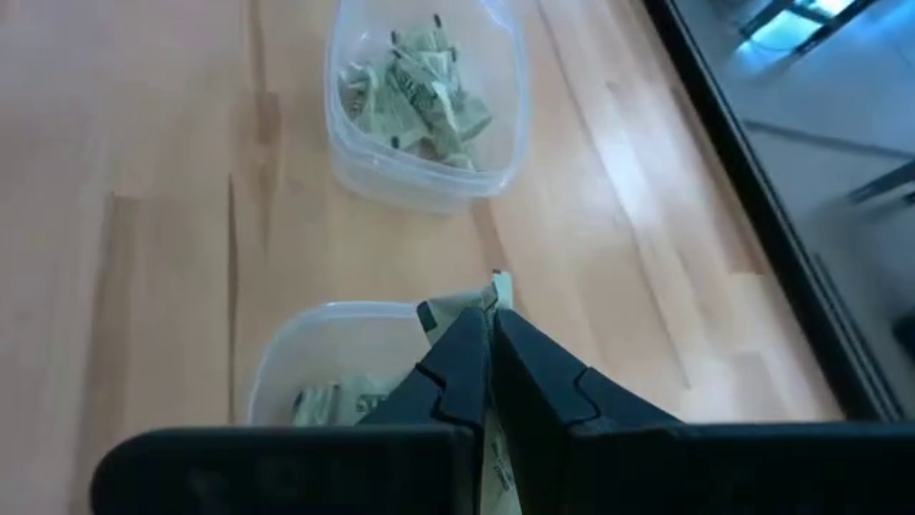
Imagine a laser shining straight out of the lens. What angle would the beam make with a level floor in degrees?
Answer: about 55°
